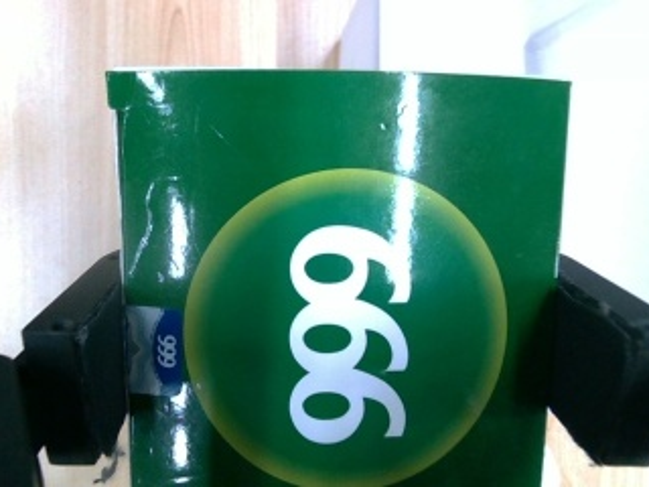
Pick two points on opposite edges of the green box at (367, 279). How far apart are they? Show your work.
Real size ≈ 7.6 cm
Endpoints: (124, 277), (554, 281)
Size in the image = √((554 - 124)² + (281 - 277)²) = 430 px
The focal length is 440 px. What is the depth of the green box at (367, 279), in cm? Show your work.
Distance from the camera = focal length × real size / size in the image = 440 × 7.6 / 430 = 7.8 cm
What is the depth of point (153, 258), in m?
0.075
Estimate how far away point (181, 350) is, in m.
0.077
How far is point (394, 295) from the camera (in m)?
0.076
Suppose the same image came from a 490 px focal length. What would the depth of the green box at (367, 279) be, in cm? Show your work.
Distance from the camera = focal length × real size / size in the image = 490 × 7.6 / 430 = 8.7 cm
